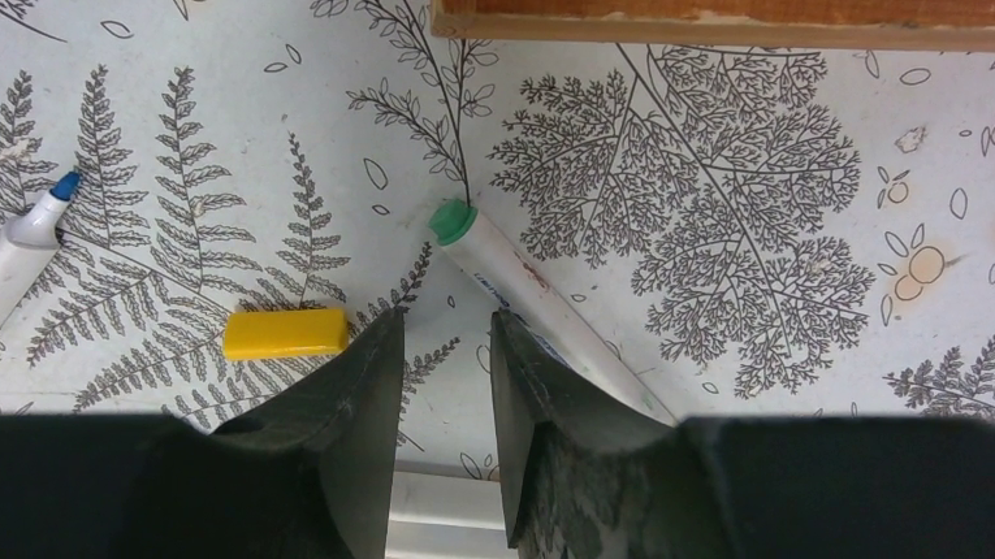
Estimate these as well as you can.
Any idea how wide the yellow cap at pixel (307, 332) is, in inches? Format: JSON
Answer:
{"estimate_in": 0.5}
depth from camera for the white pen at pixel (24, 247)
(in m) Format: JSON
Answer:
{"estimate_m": 0.132}
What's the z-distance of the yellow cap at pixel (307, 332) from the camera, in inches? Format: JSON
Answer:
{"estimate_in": 5.8}
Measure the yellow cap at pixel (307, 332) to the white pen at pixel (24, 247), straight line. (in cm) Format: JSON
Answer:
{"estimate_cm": 6.9}
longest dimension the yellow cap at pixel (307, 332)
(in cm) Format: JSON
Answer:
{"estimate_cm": 3.2}
